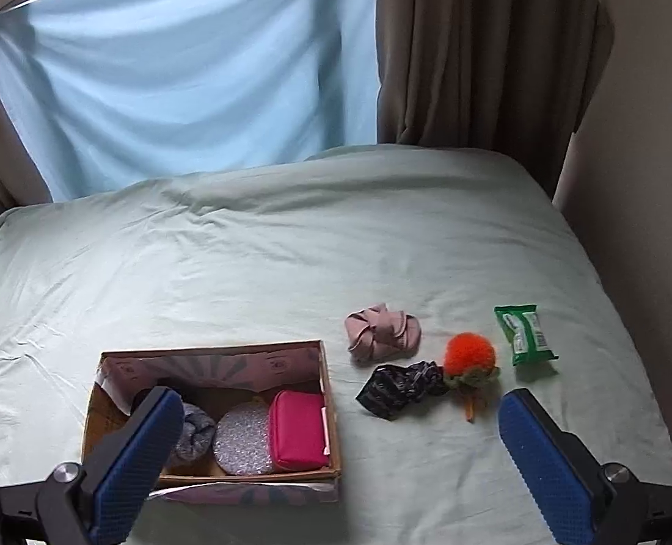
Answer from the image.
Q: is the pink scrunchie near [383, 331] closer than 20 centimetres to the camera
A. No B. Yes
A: A.
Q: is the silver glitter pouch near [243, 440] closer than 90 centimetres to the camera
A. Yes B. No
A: A.
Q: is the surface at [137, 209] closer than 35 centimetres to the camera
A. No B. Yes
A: A.
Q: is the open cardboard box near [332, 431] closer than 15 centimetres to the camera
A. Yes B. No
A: B.
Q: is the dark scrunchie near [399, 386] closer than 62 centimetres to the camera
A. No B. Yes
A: B.
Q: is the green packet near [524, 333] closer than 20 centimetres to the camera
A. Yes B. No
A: B.
